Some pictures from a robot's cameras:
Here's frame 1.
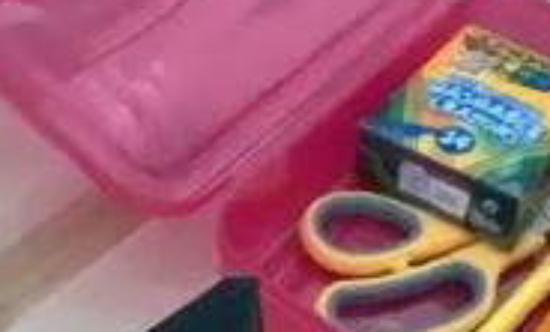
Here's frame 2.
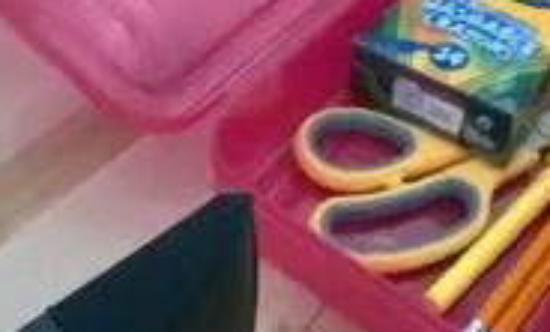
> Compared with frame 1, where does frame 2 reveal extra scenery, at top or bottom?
Bottom
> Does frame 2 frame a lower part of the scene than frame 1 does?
Yes
